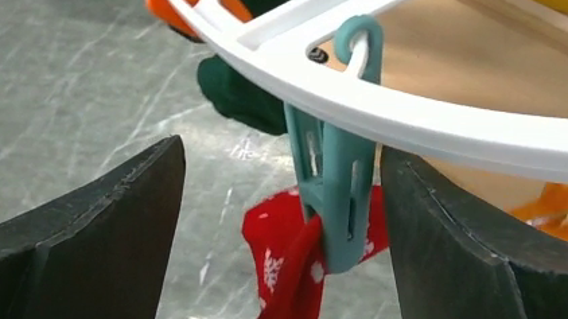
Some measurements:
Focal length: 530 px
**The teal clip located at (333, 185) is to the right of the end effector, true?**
Yep.

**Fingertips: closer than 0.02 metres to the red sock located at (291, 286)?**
Nope.

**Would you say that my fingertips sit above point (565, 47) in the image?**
Nope.

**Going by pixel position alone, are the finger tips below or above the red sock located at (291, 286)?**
Above.

